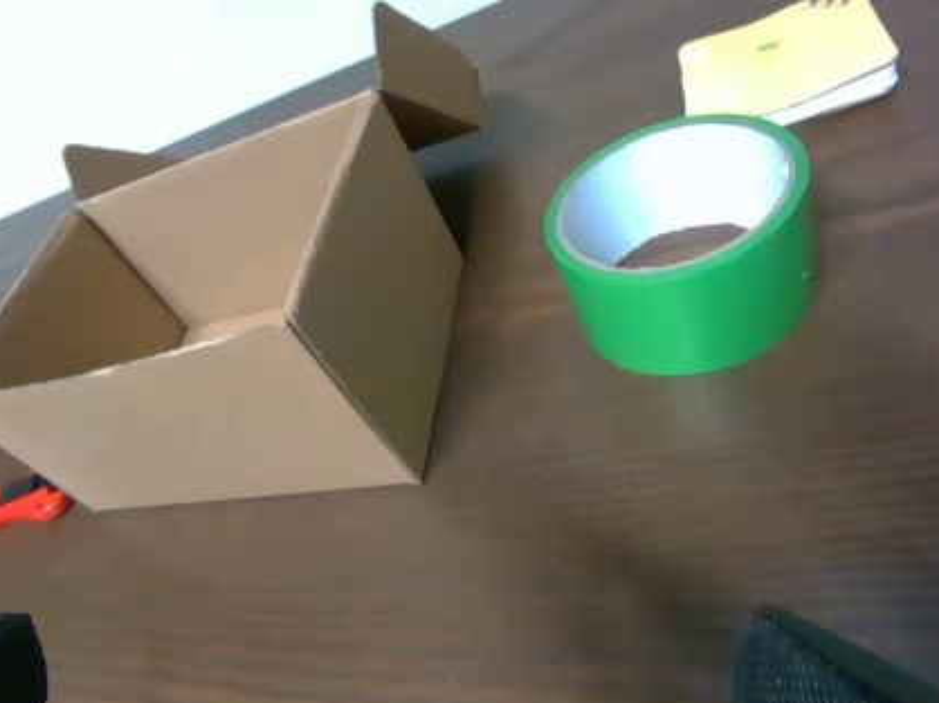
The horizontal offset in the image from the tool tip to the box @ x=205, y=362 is 0.06 m to the left.
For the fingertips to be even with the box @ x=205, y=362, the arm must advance 0.16 m.
